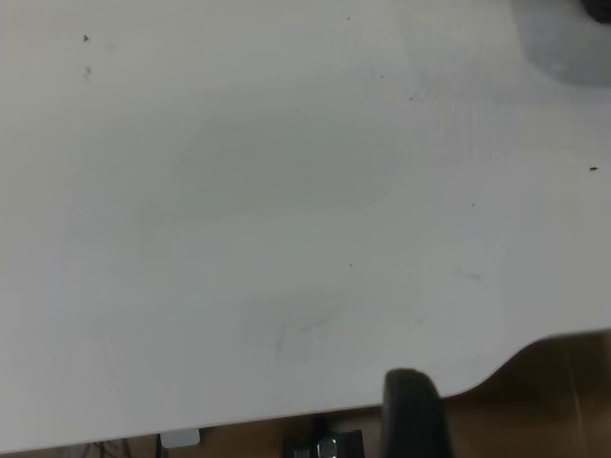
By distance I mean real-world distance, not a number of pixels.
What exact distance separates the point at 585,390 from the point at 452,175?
0.79 metres

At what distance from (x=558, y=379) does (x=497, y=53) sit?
77.3cm

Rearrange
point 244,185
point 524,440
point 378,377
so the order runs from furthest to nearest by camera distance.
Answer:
point 524,440 → point 244,185 → point 378,377

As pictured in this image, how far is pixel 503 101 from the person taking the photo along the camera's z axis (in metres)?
0.44

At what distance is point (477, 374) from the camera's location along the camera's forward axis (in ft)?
1.32

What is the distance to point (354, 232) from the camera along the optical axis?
421mm

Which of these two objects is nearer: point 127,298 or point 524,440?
point 127,298

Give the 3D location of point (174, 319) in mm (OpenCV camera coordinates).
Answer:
(-71, 49, 410)

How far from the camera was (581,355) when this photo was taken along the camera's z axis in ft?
3.65

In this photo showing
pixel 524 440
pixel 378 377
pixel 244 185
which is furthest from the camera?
pixel 524 440

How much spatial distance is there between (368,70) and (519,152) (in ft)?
0.32

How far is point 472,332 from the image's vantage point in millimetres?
407

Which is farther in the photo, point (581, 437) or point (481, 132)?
point (581, 437)

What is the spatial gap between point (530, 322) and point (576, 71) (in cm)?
14.8

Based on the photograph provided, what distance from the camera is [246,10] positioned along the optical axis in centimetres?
45.5

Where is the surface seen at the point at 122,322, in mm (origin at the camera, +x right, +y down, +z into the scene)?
(-99, 51, 410)

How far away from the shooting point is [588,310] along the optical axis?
0.41m

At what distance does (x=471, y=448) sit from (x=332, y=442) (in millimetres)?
202

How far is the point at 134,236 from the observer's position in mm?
422

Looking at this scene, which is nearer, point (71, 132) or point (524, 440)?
point (71, 132)

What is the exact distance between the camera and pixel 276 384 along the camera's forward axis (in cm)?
40.1

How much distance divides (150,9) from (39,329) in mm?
198

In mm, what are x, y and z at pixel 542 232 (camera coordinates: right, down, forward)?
(129, 2, 420)
